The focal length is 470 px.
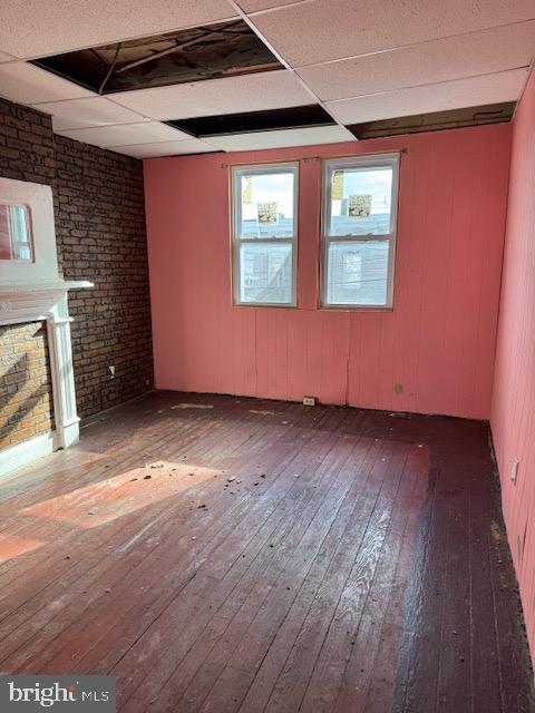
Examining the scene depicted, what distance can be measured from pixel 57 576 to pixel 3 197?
8.15 feet

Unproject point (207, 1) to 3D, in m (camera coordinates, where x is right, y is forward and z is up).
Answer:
(-0.26, 2.05, 1.56)

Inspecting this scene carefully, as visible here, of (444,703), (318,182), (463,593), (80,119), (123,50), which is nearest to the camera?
(444,703)

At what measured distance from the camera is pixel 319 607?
2064mm

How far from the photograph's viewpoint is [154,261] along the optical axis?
546 centimetres

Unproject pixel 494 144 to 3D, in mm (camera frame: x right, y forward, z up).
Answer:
(1960, 4027, 1834)

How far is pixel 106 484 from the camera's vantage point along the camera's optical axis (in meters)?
3.26

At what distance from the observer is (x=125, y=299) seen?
16.8 ft

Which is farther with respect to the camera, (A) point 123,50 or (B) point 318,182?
(B) point 318,182

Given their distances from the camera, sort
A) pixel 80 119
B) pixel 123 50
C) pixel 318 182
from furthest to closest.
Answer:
pixel 318 182, pixel 80 119, pixel 123 50

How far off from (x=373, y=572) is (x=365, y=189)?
3.54 meters

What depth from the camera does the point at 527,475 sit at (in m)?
2.10

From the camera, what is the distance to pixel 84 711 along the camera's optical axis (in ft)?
5.19

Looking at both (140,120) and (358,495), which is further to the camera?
(140,120)

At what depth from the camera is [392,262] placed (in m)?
4.54

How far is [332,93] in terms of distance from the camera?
3.19 metres

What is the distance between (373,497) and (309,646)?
1.33m

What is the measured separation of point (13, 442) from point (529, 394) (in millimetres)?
3430

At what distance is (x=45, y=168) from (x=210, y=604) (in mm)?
3275

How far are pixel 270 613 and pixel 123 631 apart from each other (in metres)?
0.62

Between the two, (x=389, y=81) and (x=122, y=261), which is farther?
(x=122, y=261)

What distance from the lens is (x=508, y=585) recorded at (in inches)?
85.6

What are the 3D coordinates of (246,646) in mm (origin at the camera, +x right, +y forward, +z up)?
(-82, 1855, -1156)
